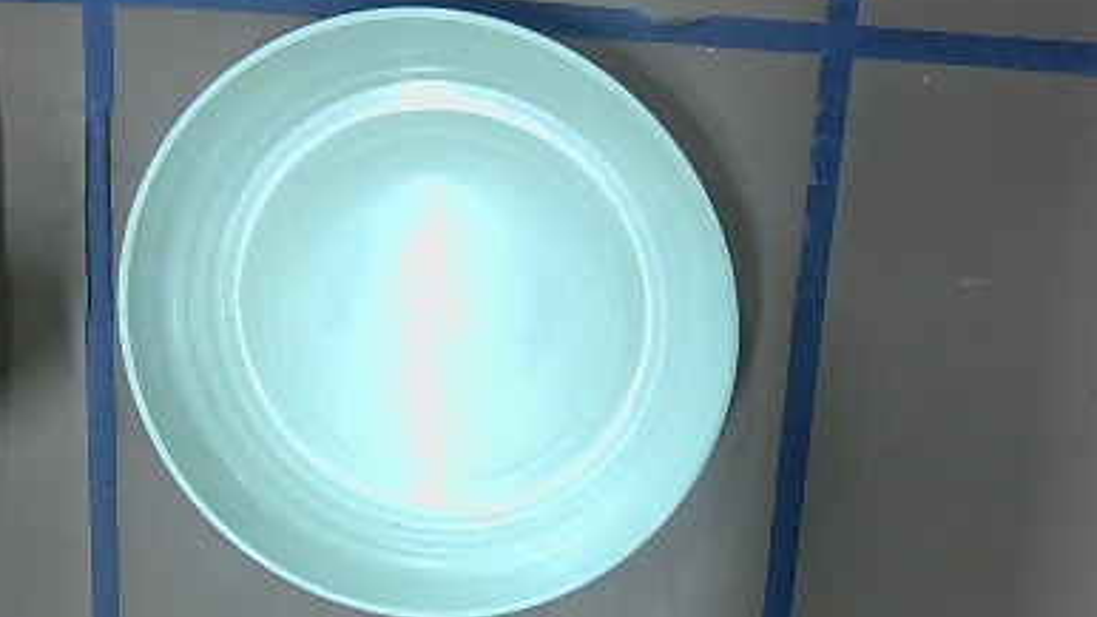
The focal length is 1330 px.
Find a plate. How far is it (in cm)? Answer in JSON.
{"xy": [430, 280], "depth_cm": 43.8}
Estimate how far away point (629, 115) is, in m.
0.408
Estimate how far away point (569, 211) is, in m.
0.429
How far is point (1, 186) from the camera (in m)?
0.446
